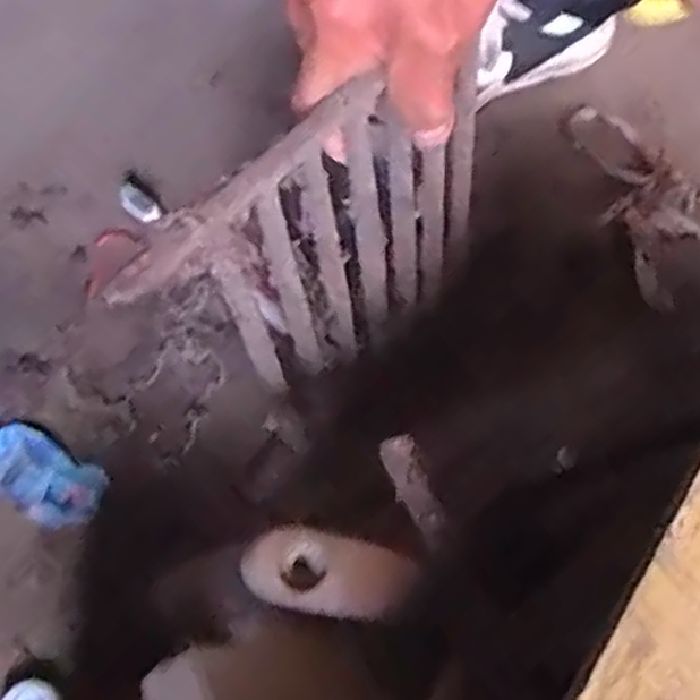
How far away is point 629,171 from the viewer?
568 mm

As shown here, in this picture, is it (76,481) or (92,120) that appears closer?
(76,481)

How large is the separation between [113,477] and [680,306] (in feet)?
1.211

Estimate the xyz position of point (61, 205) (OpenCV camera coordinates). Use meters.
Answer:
(-0.191, -0.096, 0.560)

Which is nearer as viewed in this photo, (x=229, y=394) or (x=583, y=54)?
(x=229, y=394)

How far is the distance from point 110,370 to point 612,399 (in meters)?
0.310

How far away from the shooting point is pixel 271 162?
293 millimetres

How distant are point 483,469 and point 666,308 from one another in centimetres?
16.3

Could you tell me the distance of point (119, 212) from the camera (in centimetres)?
56.3

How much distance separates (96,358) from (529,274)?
0.920ft

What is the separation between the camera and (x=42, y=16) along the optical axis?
616 millimetres

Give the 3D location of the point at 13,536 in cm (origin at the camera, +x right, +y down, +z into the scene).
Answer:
(-19.0, 10.4, 49.2)

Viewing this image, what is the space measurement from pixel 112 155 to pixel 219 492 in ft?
0.799

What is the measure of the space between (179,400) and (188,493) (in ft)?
0.184

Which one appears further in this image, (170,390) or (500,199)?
(500,199)

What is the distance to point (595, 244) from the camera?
549 mm

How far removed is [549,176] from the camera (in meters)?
0.578

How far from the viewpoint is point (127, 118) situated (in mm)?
586

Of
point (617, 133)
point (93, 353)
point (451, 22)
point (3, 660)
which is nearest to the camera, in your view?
point (451, 22)

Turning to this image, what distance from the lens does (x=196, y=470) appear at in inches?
20.01

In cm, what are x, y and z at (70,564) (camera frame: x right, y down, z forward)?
(-15.6, 12.0, 49.0)

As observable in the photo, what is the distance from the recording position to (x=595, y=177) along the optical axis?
0.571 meters

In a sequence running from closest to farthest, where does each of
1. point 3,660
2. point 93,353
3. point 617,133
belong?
point 3,660 → point 93,353 → point 617,133
